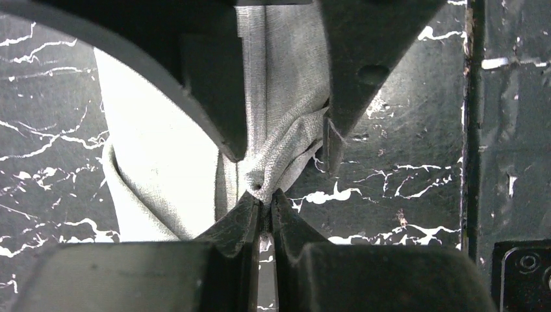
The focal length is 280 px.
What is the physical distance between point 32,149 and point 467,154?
297 millimetres

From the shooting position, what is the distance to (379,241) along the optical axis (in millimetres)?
186

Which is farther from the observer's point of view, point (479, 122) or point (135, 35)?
point (479, 122)

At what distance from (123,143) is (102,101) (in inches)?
1.41

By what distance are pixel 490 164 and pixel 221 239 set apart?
0.18 m

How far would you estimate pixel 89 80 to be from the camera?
0.619ft

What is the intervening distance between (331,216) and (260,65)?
0.11m

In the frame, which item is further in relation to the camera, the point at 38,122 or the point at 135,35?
the point at 38,122

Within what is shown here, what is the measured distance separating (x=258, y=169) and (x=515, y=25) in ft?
0.55

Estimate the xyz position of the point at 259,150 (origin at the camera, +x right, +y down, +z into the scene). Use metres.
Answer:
(-0.006, -0.005, 0.165)

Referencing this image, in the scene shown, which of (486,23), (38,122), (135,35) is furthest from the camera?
(38,122)

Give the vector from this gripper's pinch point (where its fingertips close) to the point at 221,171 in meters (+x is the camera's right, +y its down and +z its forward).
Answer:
(-0.028, -0.010, 0.029)

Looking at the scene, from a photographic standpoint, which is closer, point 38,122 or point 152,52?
point 152,52

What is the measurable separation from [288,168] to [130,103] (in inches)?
4.30

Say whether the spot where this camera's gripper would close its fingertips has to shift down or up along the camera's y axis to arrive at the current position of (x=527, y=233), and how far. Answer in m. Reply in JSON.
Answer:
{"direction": "down", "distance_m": 0.030}

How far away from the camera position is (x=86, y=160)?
0.651 feet

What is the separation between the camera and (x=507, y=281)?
18.3cm

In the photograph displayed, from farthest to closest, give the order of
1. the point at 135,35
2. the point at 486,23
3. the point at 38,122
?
the point at 38,122, the point at 486,23, the point at 135,35

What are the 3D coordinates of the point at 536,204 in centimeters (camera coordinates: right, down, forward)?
(16.7, 2.9, 17.4)

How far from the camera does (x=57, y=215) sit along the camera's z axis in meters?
0.21

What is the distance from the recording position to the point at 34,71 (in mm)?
192

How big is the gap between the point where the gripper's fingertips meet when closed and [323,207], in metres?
0.05

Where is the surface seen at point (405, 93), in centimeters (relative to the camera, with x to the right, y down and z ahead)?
(8.2, -3.9, 16.9)

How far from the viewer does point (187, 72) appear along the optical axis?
0.288ft

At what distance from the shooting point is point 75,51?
0.611 feet

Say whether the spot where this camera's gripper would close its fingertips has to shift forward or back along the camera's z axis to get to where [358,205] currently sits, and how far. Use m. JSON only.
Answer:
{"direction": "forward", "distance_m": 0.034}

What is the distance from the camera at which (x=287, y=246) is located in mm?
73
